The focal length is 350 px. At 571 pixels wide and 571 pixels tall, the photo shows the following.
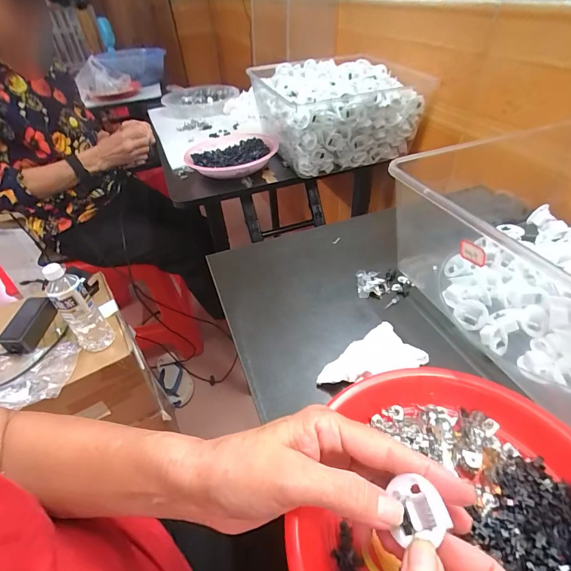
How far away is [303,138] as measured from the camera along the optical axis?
0.61 metres

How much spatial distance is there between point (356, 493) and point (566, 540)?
174mm

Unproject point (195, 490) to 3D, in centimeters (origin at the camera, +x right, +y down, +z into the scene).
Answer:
(-5.0, 11.4, 19.4)

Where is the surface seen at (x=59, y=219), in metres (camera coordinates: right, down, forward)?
(-0.580, -0.168, 0.892)

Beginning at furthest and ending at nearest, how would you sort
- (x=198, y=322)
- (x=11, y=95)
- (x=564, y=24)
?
(x=198, y=322)
(x=11, y=95)
(x=564, y=24)

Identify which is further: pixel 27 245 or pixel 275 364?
pixel 27 245

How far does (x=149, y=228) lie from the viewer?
946 mm

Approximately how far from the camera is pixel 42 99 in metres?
0.82

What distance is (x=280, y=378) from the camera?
344mm

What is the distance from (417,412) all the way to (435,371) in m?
0.04

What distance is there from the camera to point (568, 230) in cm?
44.3

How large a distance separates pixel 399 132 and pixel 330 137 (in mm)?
140

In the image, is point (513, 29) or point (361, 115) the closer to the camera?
point (513, 29)

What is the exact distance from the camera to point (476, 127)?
1.866 feet

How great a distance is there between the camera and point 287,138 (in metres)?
0.67

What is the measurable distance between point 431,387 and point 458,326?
0.10 meters

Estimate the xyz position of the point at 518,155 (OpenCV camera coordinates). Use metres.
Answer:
(0.383, -0.213, 0.572)

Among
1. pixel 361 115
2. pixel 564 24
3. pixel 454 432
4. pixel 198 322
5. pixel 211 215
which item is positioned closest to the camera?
pixel 454 432

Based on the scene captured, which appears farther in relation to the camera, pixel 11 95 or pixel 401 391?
pixel 11 95

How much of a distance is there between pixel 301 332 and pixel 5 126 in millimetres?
833

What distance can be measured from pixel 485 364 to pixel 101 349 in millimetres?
709

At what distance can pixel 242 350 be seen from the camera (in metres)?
0.37

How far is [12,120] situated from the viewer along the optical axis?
2.528 ft
